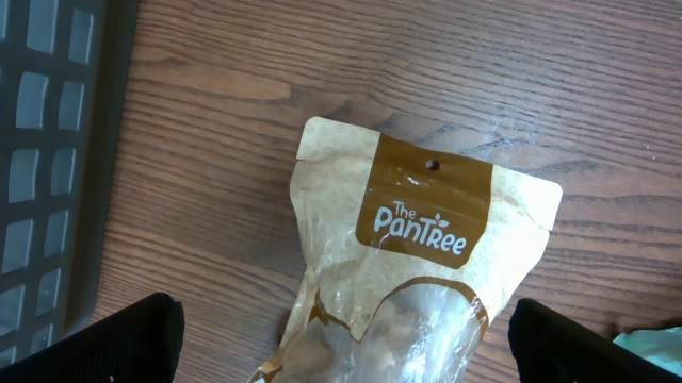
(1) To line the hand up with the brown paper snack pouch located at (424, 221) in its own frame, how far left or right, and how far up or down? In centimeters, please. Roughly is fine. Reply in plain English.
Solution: You'd move 4 centimetres right and 2 centimetres down.
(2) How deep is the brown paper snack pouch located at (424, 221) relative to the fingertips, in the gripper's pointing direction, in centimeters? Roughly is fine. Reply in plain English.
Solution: It's 9 centimetres.
